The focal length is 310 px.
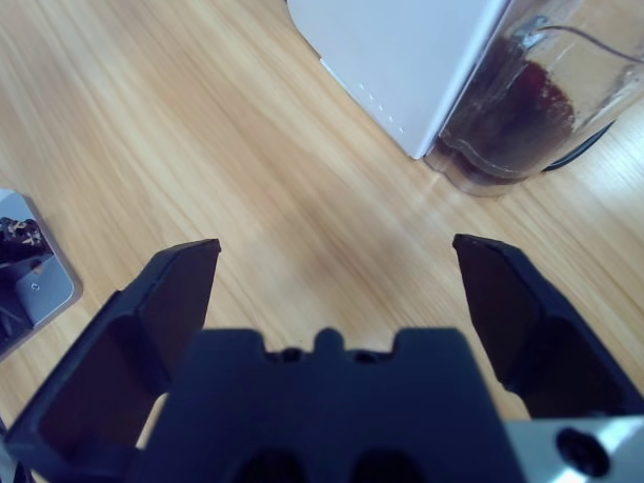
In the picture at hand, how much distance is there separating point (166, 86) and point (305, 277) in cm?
20.8

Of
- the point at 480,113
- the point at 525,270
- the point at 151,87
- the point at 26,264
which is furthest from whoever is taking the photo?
the point at 151,87

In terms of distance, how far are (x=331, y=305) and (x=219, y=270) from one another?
0.092 m

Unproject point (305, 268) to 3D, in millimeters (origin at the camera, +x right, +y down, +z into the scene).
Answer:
(-13, 21, 242)

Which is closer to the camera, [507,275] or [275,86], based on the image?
[507,275]

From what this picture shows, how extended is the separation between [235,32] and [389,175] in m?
0.194

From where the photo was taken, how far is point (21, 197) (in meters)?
0.256

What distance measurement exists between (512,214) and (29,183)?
0.399 m

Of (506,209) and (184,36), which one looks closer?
(506,209)

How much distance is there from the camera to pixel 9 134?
0.914 ft

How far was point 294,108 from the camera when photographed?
272mm

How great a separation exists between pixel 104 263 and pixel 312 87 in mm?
223

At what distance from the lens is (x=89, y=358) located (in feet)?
0.205

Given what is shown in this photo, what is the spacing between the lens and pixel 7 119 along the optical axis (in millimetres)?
282

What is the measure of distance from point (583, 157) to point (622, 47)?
0.181 m

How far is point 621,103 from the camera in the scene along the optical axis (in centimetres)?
13.3

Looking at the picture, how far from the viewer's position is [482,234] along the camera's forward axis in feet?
0.794

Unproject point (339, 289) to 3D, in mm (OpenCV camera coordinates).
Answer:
(13, 37, 237)

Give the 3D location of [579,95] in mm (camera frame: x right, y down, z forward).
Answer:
(112, -63, 134)

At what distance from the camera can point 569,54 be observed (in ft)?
0.398

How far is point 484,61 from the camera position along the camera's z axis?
0.155 metres

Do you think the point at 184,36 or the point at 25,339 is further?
the point at 184,36

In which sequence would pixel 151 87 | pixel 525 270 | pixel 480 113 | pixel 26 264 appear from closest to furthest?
pixel 525 270 < pixel 480 113 < pixel 26 264 < pixel 151 87
